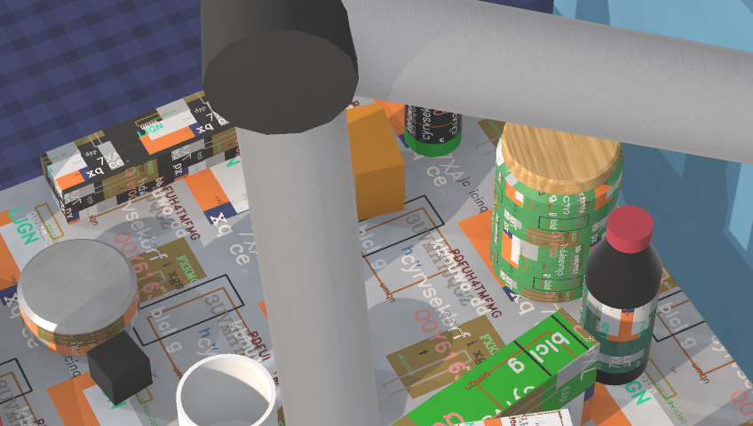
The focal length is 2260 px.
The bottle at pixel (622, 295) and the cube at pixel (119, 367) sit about 1 ft from each other.
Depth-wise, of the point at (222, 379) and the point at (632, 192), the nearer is the point at (222, 379).
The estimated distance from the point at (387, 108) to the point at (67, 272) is 1 ft.
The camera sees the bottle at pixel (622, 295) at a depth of 5 ft.
